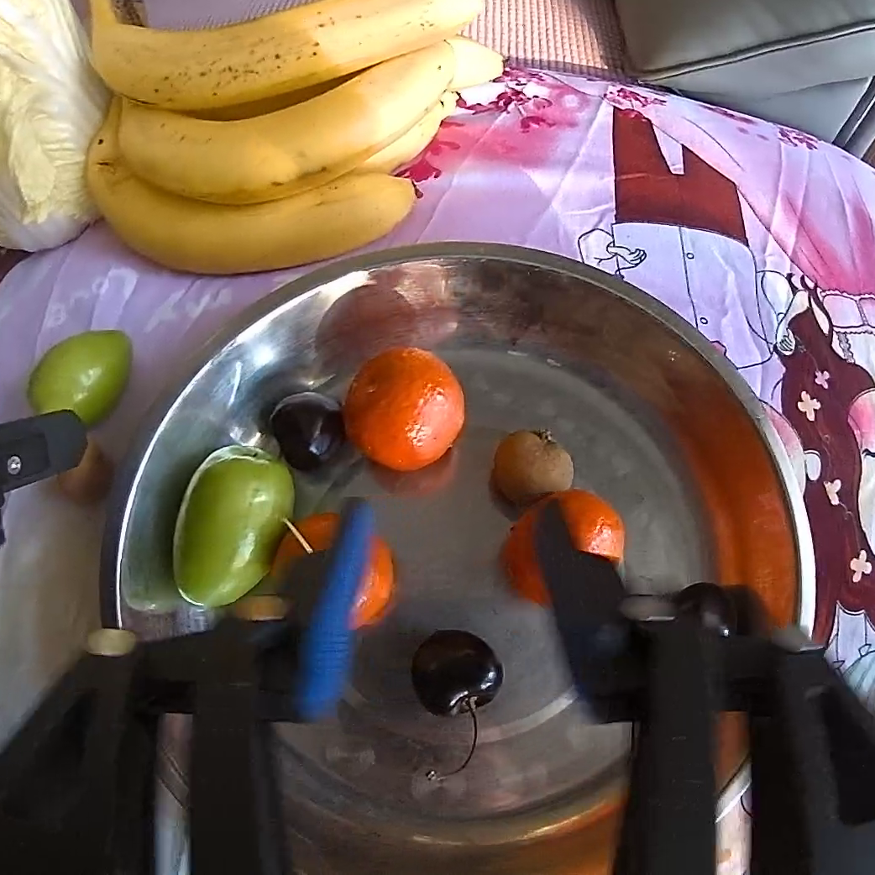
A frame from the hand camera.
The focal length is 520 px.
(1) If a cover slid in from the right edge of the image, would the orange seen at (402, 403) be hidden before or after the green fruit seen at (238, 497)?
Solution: Before.
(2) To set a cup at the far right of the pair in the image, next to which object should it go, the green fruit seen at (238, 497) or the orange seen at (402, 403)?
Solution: The orange.
